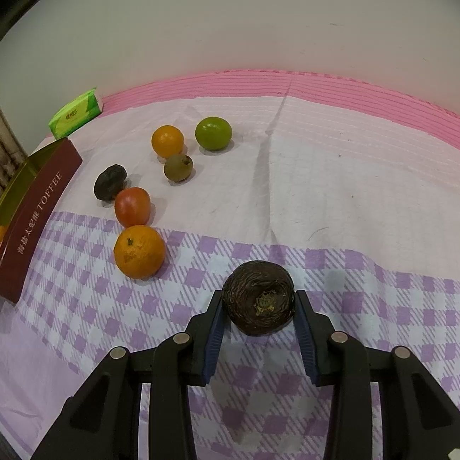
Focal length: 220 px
(1) Relative to the dark wrinkled fruit near (259,289), is the tomato near (131,202) on the left or the right in the image?
Solution: left
(2) Is the dark wrinkled fruit near (259,289) narrow enough to be grasped by fingers that can open only to 8 cm? (Y/N)
Solution: Y
(3) In the photo, compared with the dark wrinkled fruit near (259,289), is the tomato near (131,202) down or up?
Solution: up
